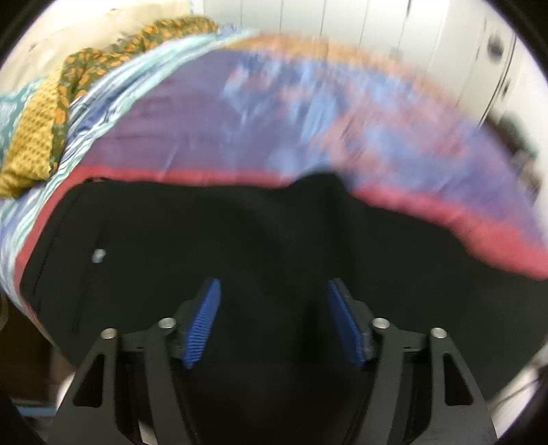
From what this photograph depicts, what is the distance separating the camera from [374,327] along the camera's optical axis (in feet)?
0.222

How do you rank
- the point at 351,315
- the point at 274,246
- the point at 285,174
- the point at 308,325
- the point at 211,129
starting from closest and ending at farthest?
the point at 351,315 → the point at 308,325 → the point at 274,246 → the point at 285,174 → the point at 211,129

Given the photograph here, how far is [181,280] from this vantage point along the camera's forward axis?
14.5 cm

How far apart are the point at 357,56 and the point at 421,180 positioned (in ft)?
2.912

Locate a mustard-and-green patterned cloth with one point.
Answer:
[37, 136]

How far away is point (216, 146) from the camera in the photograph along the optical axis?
10.11 inches

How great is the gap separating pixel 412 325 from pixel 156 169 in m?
0.318

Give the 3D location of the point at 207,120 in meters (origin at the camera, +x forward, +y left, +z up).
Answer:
(0.291, 0.101, 0.166)

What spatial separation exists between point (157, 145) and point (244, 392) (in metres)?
0.307

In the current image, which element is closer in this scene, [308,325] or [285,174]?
[308,325]

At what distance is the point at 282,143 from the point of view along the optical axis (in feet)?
0.877

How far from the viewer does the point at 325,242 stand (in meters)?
0.173

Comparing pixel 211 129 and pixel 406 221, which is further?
pixel 211 129

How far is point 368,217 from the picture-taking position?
192mm

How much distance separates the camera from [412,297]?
5.70 inches

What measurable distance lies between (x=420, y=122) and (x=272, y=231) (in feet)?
1.550

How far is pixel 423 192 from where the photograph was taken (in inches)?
9.41

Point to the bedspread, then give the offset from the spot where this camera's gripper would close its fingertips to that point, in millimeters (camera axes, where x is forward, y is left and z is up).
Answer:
[212,136], offset (138, 81, 160)

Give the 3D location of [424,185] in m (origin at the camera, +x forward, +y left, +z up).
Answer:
(0.249, -0.226, 0.061)
